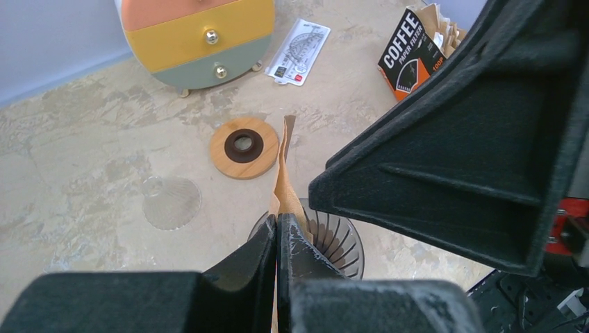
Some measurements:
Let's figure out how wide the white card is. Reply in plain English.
Around 8.0 cm across.
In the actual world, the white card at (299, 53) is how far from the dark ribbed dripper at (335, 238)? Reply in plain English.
I'd say 45.8 cm.
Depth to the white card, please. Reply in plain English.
Around 63.0 cm.
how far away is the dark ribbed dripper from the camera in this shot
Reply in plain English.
Its depth is about 30.1 cm.
